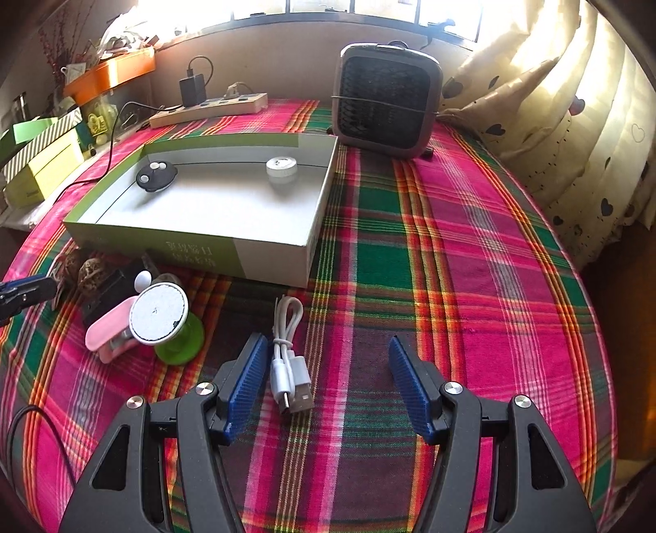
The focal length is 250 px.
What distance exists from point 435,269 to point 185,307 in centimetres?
15.4

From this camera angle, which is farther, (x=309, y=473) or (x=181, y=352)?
(x=181, y=352)

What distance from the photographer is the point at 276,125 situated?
323mm

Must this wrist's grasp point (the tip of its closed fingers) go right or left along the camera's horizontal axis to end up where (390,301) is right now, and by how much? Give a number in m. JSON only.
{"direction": "right", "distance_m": 0.037}

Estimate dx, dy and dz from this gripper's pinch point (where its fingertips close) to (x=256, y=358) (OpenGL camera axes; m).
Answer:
(-0.030, 0.002, 0.031)

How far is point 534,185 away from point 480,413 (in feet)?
2.15

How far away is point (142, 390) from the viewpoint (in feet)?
0.33

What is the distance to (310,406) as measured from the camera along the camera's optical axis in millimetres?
107

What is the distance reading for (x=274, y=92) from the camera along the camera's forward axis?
0.46 meters

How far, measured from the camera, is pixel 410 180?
9.14 inches

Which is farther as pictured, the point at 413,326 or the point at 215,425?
the point at 413,326

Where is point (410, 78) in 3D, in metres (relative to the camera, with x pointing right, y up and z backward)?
(0.085, 0.197, -0.186)

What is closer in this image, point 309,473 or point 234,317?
point 309,473

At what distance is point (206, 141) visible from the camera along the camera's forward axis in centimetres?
21.9

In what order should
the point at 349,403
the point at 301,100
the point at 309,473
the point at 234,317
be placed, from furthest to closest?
the point at 301,100 > the point at 234,317 > the point at 349,403 > the point at 309,473

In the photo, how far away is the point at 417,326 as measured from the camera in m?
0.14

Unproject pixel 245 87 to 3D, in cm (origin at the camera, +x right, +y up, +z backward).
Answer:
(-17.5, 40.5, -41.5)

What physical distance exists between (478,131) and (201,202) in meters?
0.53

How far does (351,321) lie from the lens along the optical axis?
0.449 feet

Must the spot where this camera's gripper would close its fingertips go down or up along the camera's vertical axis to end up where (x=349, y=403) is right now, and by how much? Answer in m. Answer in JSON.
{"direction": "down", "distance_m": 0.025}

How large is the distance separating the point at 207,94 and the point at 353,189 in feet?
1.83

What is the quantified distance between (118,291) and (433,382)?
6.68 inches

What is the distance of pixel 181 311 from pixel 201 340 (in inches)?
1.09

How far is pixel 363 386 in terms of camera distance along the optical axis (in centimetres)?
11.5

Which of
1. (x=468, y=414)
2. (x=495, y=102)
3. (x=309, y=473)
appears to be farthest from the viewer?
(x=495, y=102)

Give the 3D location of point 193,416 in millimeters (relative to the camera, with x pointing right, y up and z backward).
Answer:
(-40, -43, -60)

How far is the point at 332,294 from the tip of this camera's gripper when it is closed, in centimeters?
3.1
